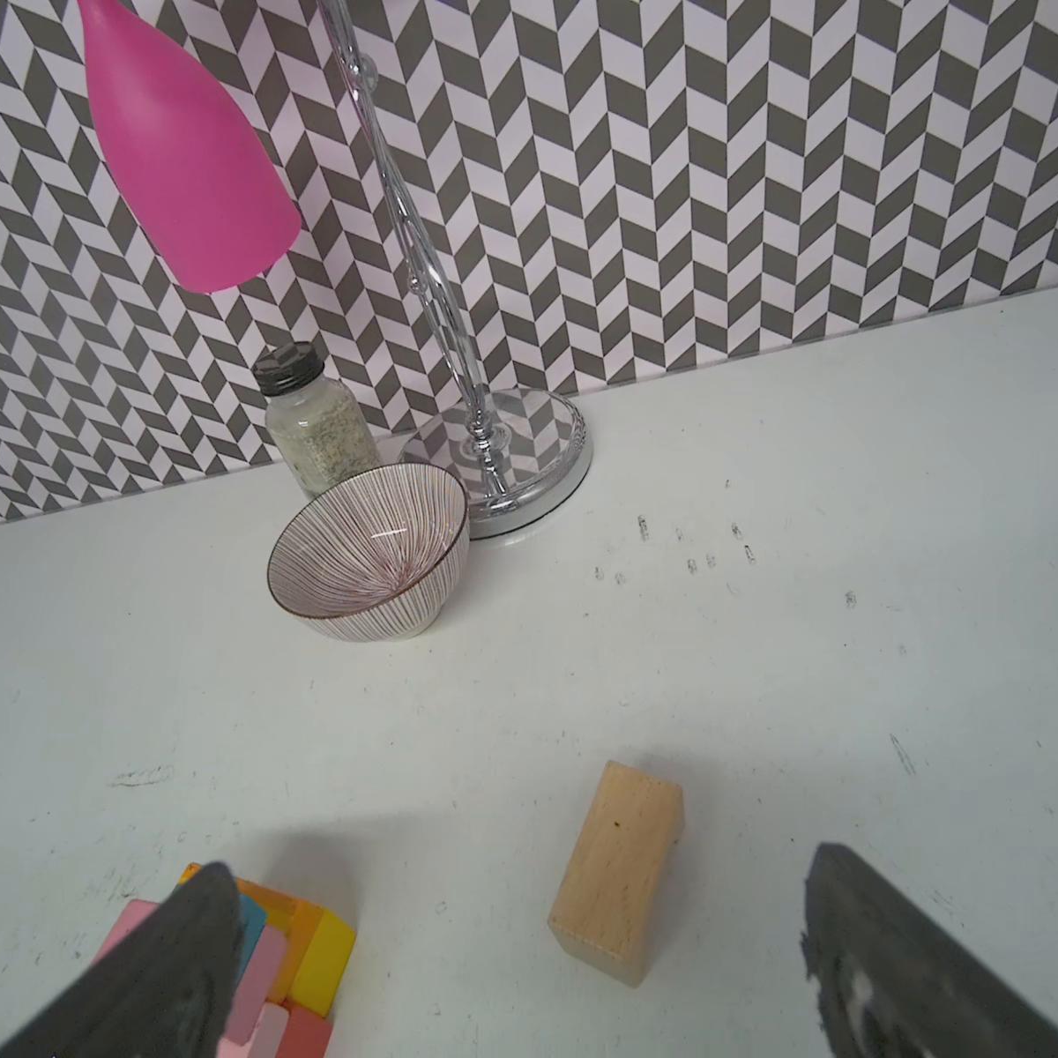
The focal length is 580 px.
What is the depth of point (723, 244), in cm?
44.1
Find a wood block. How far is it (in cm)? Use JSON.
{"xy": [616, 871], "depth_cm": 20.0}
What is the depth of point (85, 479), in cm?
57.4
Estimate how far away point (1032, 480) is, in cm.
30.7
